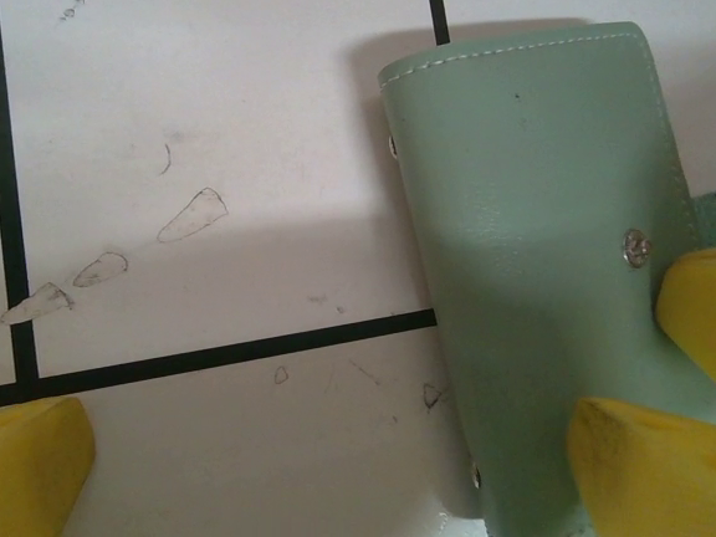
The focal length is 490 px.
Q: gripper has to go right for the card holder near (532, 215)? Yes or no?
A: yes
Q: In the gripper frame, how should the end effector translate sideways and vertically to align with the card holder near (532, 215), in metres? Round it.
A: 0.04 right; 0.03 up
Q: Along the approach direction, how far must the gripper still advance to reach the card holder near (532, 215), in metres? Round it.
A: 0.03
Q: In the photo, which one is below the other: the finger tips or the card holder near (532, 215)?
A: the finger tips
